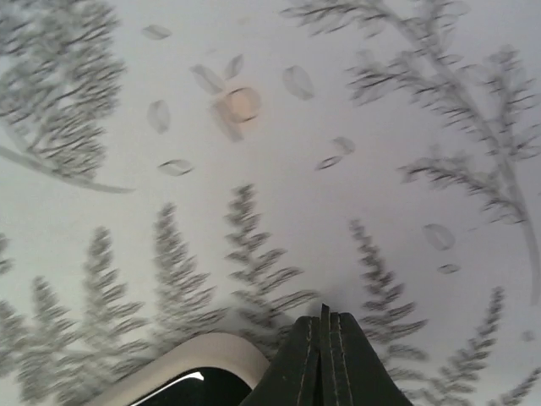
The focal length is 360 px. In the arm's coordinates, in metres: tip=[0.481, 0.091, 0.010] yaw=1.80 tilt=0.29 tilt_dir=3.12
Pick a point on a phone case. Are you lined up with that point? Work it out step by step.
Phone case: pixel (220, 350)
Where the gripper would land: (327, 335)
Error right in the picture ~ -0.027 m
Error up in the picture ~ -0.003 m
Picture right, in the arm's axes = (cos(yaw), sin(yaw)) = (cos(1.80), sin(1.80)) = (-0.227, 0.974)
Picture up, in the arm's axes = (-sin(yaw), cos(yaw)) = (-0.974, -0.227)
Move = error right * picture right + error up * picture up = -0.027 * (-0.227, 0.974) + (-0.003) * (-0.974, -0.227) = (0.009, -0.026) m
New position = tip + move = (0.481, 0.091) + (0.009, -0.026) = (0.490, 0.065) m
Distance to move = sqrt(0.009**2 + (-0.026)**2) = 0.028 m
Lined up (within 0.02 m)? 0.028 >= 0.02, so no
